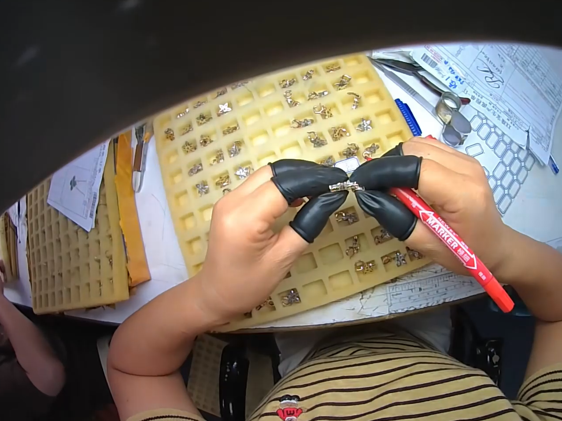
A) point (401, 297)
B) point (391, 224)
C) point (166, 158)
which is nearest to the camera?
point (391, 224)

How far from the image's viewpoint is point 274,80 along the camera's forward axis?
0.27 metres

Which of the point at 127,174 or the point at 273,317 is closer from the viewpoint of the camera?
the point at 273,317

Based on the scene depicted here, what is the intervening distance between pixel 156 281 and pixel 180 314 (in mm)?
113

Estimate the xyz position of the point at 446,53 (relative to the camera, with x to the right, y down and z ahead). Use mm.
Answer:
(183, -180, 225)

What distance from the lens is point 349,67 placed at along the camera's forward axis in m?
0.26

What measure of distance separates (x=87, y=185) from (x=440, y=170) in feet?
1.18

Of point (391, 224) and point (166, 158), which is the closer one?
point (391, 224)

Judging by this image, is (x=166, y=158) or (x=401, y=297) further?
(x=166, y=158)

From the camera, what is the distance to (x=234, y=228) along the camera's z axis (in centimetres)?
14.7

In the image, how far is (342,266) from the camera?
0.23m

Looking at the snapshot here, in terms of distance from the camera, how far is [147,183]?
0.30 m

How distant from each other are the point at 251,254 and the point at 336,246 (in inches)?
4.29

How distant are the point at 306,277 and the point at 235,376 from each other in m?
0.34

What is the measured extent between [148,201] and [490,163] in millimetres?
393

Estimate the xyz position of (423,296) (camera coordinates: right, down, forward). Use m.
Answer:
(0.136, 0.084, 0.226)

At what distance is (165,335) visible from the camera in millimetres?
203

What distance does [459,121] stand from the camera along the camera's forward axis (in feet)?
0.69

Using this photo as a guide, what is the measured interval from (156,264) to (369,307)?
0.24m

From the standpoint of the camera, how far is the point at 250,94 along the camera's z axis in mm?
273

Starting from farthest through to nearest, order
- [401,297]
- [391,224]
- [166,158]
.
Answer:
[166,158] > [401,297] > [391,224]

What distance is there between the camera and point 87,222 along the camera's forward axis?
10.49 inches

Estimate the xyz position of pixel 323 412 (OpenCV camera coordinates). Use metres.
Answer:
(0.031, 0.166, 0.174)
